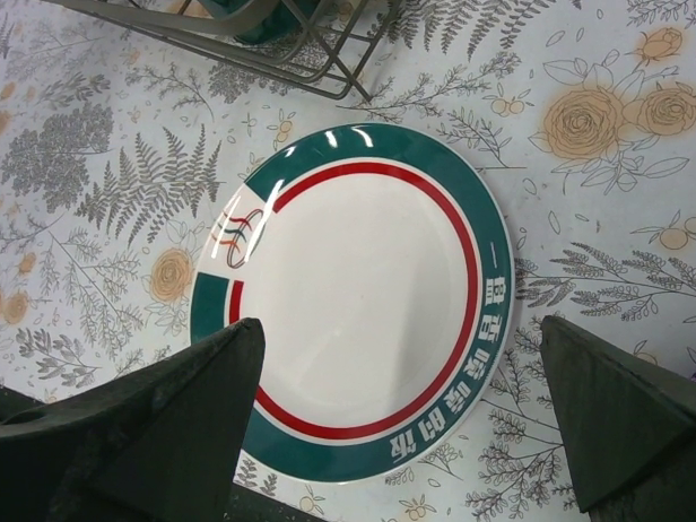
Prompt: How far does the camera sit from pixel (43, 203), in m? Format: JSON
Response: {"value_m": 0.468}

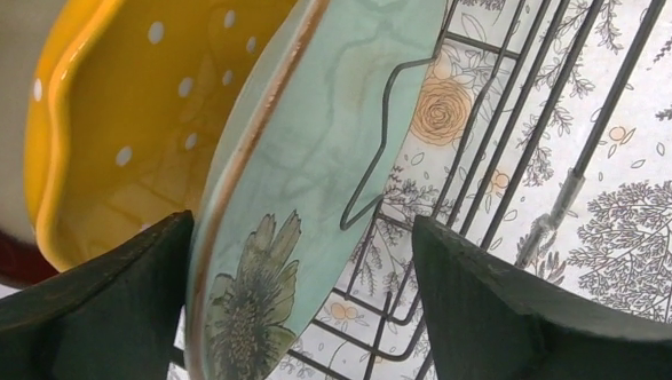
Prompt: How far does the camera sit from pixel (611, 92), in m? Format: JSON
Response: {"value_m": 0.258}

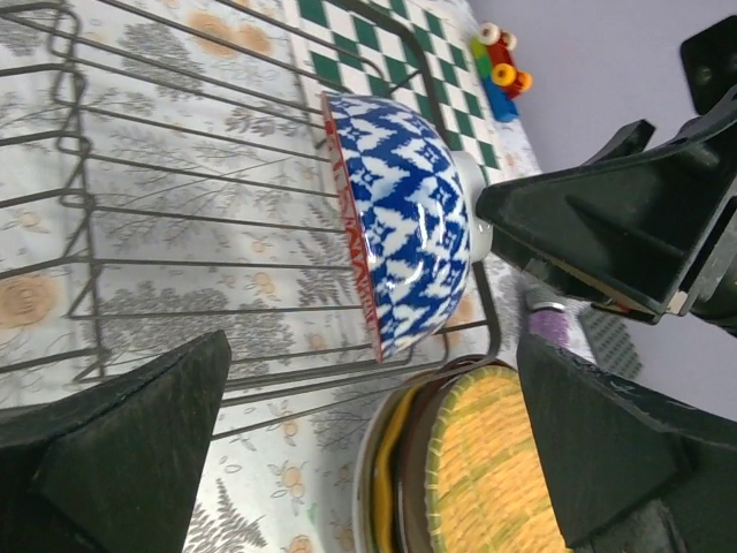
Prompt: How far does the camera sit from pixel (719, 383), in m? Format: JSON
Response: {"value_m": 0.686}

